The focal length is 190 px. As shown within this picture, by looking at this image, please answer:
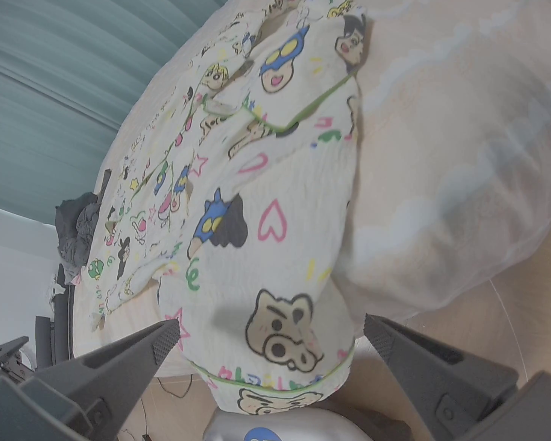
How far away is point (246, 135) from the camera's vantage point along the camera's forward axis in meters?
0.14

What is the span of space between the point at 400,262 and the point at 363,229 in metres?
0.03

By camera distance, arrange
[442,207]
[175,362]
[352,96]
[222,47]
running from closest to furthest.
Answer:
[442,207]
[352,96]
[175,362]
[222,47]

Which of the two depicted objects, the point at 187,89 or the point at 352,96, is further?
the point at 187,89

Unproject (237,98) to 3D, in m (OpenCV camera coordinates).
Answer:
(-0.037, -0.125, 0.178)

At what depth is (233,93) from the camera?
0.598 ft

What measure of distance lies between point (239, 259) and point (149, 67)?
5.684ft

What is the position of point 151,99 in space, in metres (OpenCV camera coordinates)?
(-0.501, -0.497, 0.627)

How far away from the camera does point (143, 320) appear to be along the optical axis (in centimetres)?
18.6

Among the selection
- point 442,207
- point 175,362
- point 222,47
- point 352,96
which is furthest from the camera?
point 222,47

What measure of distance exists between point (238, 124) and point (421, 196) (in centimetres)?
13.4

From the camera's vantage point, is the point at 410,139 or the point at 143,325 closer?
the point at 410,139

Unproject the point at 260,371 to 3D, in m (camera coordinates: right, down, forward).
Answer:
(-0.007, 0.076, 0.082)

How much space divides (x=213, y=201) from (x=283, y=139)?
0.06 meters

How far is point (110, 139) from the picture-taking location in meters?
1.29

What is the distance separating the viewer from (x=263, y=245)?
102 millimetres

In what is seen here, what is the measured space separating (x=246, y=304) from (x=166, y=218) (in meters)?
0.14

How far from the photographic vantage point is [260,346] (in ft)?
0.28

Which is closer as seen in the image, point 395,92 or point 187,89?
point 395,92

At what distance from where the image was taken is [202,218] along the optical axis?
5.28 inches

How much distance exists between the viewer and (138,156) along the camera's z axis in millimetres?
337

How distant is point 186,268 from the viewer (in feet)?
0.42

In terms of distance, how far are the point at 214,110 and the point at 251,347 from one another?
0.21 m
